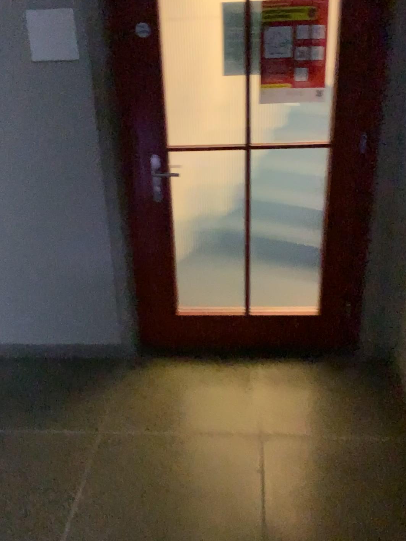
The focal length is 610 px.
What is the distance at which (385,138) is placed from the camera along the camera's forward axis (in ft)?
9.08

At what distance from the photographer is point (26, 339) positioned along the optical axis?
3.33 meters

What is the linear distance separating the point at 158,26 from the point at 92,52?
1.62ft

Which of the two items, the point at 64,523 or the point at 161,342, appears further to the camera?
the point at 161,342

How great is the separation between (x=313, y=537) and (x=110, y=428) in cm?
104

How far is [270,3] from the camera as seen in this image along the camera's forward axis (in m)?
2.62

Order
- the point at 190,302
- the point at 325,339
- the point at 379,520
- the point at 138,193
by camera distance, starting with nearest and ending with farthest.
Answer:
the point at 379,520 < the point at 138,193 < the point at 325,339 < the point at 190,302

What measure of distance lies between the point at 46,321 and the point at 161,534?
1465mm

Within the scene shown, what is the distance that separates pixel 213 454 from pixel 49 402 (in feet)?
2.88

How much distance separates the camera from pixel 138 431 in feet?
8.90

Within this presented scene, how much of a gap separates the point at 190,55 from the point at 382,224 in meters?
1.76

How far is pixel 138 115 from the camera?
2840 mm

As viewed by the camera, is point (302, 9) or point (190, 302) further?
point (190, 302)

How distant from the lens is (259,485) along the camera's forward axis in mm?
2380

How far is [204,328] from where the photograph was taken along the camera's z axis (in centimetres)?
328

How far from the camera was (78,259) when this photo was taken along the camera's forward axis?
3.11 meters

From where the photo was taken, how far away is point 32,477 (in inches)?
97.1

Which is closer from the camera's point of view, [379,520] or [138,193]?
[379,520]

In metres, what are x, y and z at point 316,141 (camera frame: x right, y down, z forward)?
(0.53, -0.60, 2.86)

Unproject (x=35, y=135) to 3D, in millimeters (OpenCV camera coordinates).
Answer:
(-775, -622, 2851)

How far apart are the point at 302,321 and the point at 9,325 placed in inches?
62.1

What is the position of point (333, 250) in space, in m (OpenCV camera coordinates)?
(0.65, -0.10, 3.06)

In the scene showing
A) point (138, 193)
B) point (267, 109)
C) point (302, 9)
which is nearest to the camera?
point (302, 9)
